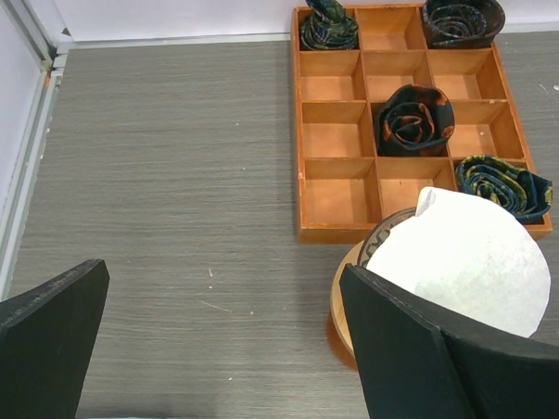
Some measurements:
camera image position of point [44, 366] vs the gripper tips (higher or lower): lower
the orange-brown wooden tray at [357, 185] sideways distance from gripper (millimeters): 163 to the right
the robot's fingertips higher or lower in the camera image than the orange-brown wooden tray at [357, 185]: lower
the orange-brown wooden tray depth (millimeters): 497
